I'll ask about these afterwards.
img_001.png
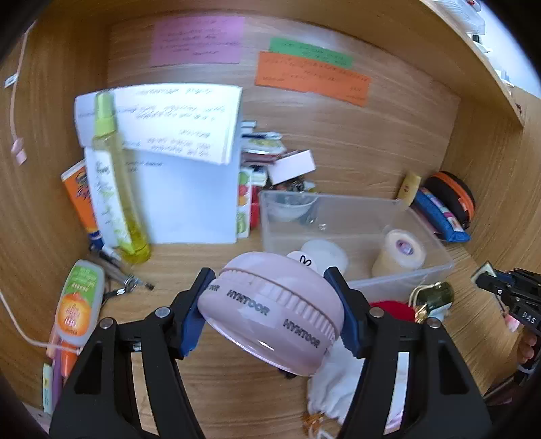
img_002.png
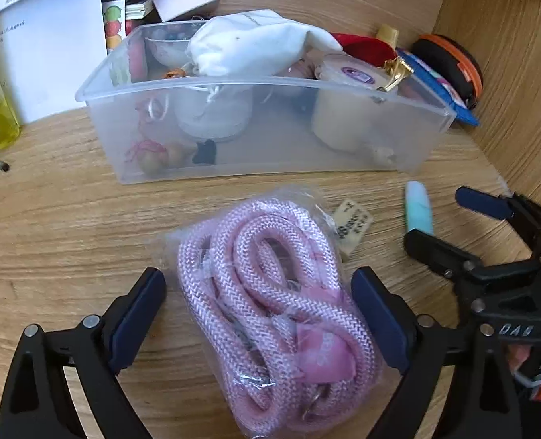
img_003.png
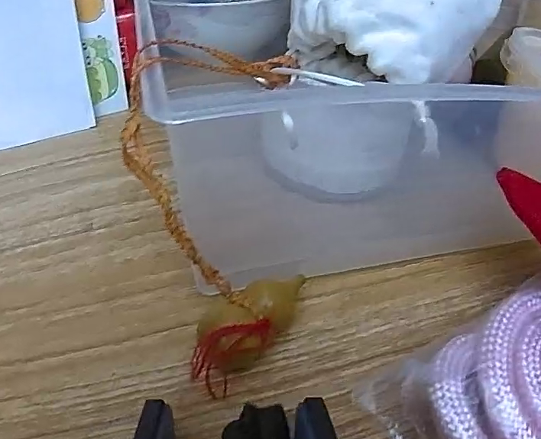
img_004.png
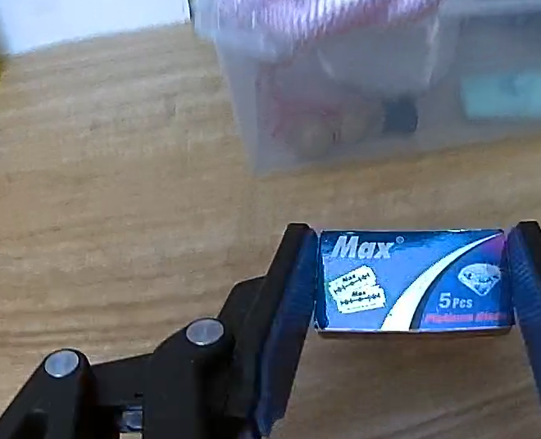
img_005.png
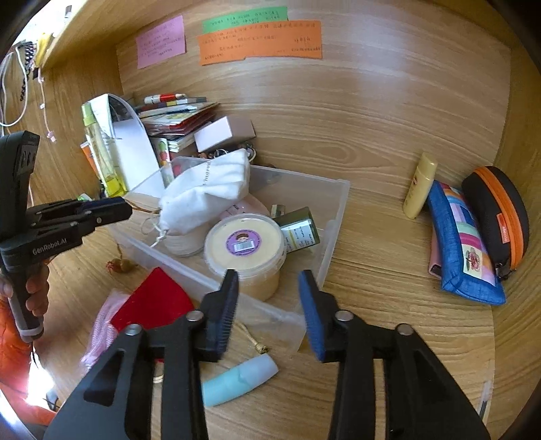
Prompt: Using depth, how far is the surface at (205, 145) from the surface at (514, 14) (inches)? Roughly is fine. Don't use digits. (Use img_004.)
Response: five inches

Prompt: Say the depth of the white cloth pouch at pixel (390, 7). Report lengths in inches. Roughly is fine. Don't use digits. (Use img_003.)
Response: six inches

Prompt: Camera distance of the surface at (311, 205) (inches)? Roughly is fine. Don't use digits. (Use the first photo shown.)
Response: twelve inches

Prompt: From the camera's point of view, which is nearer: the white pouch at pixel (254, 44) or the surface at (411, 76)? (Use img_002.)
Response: the white pouch at pixel (254, 44)

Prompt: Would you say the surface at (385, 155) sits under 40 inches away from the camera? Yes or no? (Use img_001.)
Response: yes

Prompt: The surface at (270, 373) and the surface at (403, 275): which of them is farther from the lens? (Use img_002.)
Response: the surface at (403, 275)

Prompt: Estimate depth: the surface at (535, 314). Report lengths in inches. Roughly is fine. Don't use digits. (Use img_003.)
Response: five inches

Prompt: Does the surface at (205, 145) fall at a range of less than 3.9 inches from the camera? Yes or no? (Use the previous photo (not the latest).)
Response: no

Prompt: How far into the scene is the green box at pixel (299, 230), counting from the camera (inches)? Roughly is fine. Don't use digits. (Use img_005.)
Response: eight inches

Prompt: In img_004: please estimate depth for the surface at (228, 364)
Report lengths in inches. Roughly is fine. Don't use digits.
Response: three inches

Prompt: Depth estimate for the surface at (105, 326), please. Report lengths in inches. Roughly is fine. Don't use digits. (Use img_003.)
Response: six inches

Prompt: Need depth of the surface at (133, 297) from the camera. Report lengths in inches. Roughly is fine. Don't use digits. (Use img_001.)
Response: eight inches

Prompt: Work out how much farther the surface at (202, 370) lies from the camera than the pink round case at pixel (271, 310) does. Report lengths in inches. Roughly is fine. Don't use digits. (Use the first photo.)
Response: four inches

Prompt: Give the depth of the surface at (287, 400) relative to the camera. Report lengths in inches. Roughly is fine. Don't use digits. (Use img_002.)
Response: three inches

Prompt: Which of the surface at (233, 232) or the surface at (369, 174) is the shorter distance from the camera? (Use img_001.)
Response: the surface at (233, 232)

